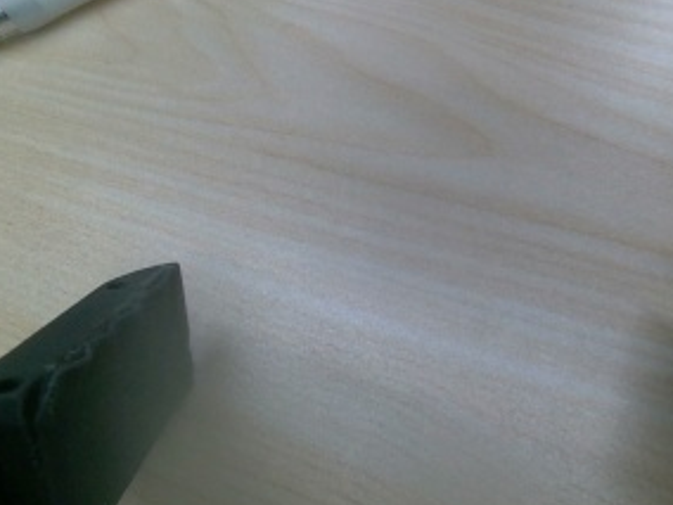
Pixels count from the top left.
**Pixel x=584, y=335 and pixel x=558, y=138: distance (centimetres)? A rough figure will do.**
5

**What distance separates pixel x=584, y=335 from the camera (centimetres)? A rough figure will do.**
10

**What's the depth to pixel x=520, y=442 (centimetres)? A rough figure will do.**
9

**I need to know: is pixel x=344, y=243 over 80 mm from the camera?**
yep

